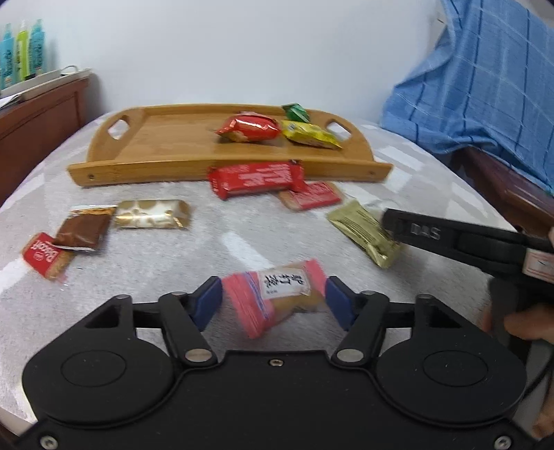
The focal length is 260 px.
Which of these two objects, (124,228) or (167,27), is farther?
(167,27)

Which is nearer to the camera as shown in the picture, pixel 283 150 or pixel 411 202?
pixel 411 202

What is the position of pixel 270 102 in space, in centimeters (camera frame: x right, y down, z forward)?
(-1.4, -33.2, 68.7)

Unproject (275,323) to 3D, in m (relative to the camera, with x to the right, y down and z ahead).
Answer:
(0.000, 0.066, 0.152)

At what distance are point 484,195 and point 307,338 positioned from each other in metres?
0.593

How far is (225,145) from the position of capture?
320 mm

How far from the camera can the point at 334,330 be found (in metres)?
0.158

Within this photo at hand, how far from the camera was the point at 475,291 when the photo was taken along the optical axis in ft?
0.632

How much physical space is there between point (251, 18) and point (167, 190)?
1.889ft

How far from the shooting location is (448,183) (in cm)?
38.0

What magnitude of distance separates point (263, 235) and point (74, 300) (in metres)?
0.161

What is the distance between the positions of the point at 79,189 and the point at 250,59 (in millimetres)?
564

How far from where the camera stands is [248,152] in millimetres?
309

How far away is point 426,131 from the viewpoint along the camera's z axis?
60.5 cm

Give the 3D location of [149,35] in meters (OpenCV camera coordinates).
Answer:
(-0.336, -0.485, 0.496)

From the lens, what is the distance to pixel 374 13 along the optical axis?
54.4cm

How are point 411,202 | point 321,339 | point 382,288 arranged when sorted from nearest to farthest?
point 321,339, point 382,288, point 411,202

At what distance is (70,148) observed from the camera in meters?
0.337

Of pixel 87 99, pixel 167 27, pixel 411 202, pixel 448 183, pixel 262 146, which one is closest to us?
pixel 411 202

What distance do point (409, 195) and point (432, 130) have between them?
527 millimetres

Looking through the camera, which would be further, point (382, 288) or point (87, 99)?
point (87, 99)

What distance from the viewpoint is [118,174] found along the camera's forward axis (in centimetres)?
22.8

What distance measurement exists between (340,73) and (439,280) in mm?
672
